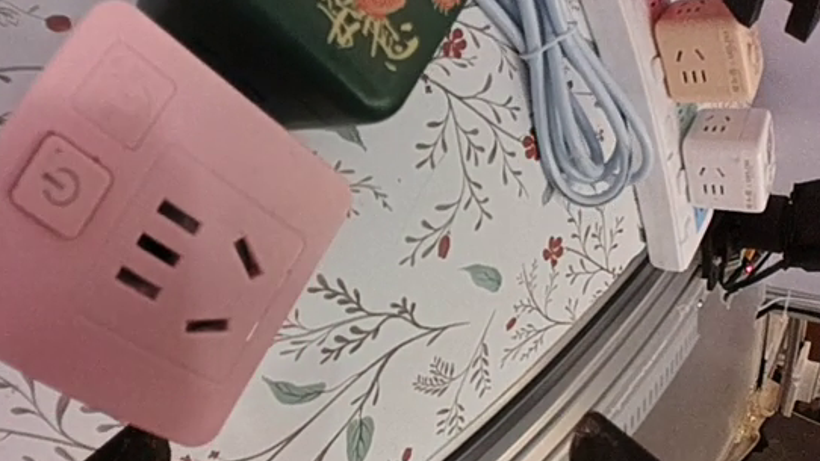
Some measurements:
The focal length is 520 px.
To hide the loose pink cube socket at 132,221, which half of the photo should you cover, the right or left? left
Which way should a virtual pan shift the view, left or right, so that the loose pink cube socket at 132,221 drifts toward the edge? right
